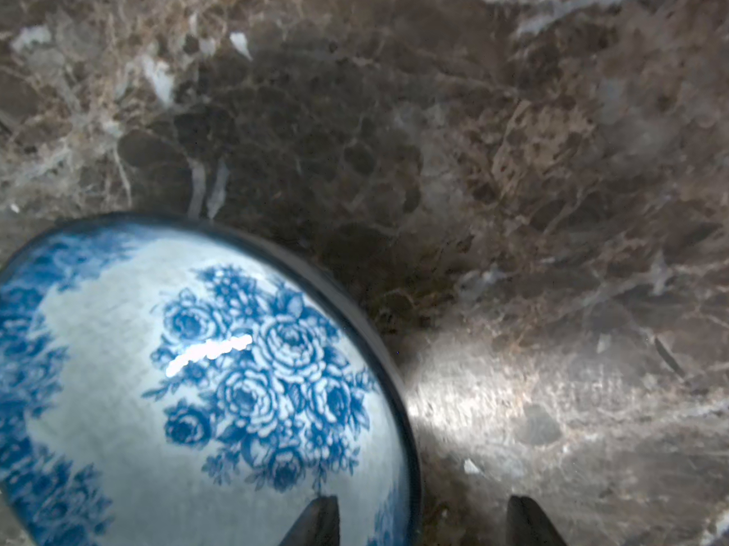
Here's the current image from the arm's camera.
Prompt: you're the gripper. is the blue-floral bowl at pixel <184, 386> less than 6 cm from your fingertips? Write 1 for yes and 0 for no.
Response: 0

